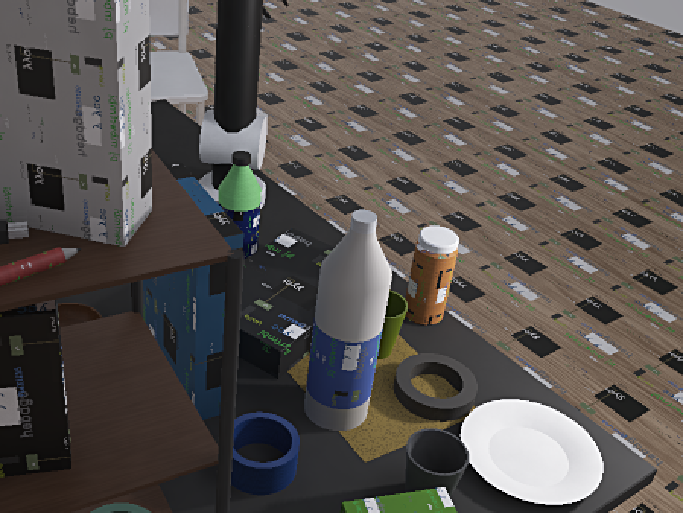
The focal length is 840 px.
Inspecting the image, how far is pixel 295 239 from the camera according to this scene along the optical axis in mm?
1415

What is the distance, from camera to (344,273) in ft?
3.291

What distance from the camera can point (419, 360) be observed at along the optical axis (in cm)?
123.7

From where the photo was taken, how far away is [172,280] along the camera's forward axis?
1057mm

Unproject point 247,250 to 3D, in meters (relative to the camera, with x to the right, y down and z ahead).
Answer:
(-0.157, -0.010, 1.386)

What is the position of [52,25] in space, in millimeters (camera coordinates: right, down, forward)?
(-190, -152, 542)

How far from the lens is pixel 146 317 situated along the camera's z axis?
3.914 ft

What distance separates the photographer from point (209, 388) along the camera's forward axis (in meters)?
1.090

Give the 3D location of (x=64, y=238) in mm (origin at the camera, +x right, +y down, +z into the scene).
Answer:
(-212, -14, 630)

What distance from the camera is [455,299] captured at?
9.183 ft

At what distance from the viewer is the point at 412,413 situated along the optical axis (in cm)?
117.7

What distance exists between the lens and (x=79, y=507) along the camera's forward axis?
27.59 inches
